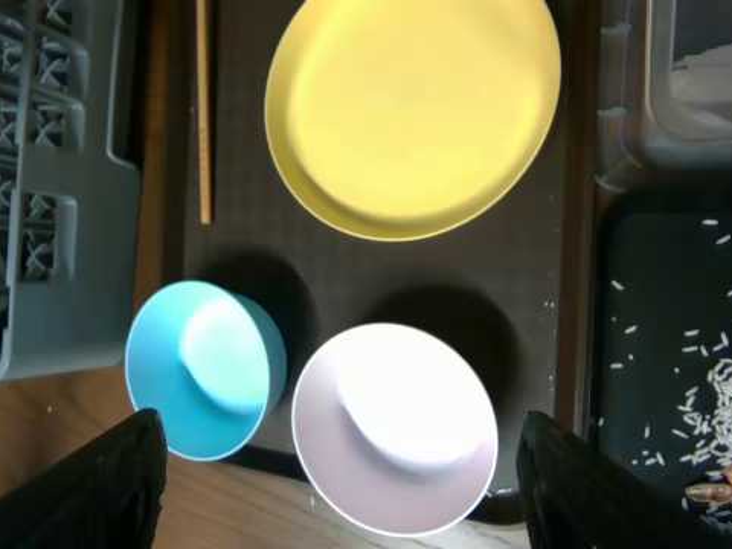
Question: How far is point (671,131) from where the picture was taken?
A: 0.259 m
B: 0.381 m
Answer: A

Question: Give an estimate of the distance between point (502,93) and point (671,131).
A: 0.092 m
B: 0.053 m
Answer: A

Question: Quick one: depth of point (173,86)?
A: 0.387 m
B: 0.227 m
Answer: A

Question: What's the spatial distance between point (101,496) and point (331,195)?
A: 0.279 m
B: 0.168 m
Answer: A

Question: Tell me if point (101,496) is farther away than point (502,93).
A: No
B: Yes
Answer: A

Question: I'd like to know the distance between point (310,78) and point (173,86).
A: 0.070 m
B: 0.222 m
C: 0.125 m
Answer: C

Question: Now determine: point (331,195) or point (595,269), which is farther from the camera?
A: point (595,269)
B: point (331,195)
Answer: B

